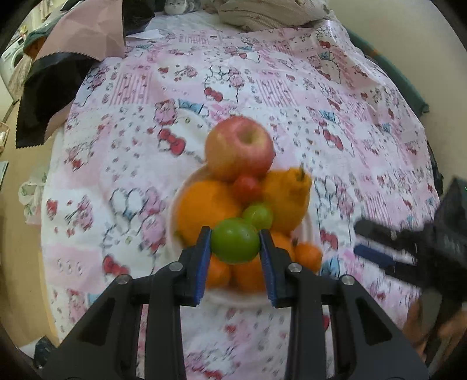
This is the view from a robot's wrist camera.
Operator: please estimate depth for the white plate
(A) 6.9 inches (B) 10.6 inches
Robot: A
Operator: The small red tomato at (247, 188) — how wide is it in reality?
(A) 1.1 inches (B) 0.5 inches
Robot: A
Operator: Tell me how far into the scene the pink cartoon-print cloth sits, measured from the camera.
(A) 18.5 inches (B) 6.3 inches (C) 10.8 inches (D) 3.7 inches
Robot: C
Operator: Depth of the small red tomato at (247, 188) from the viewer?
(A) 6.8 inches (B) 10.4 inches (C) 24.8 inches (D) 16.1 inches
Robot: A
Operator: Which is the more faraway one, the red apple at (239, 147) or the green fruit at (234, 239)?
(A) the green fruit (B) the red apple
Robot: B
